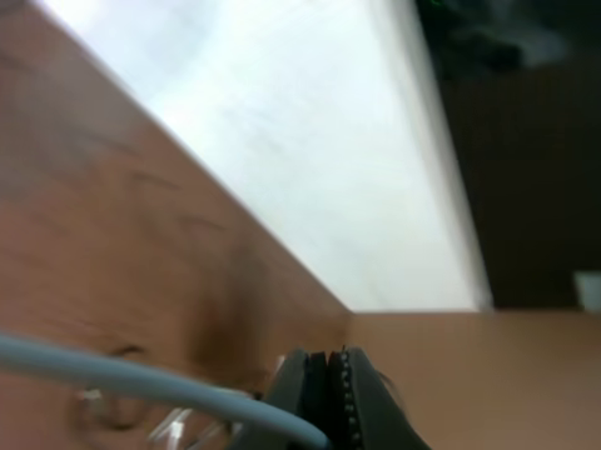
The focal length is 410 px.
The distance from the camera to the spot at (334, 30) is 42.6 centimeters.
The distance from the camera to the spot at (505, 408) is 86.5 centimeters.
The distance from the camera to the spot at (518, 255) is 84.5 centimeters.
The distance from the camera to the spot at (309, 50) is 45.4 centimeters.
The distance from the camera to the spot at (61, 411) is 45.9 centimeters.
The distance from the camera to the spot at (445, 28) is 44.5 centimeters.
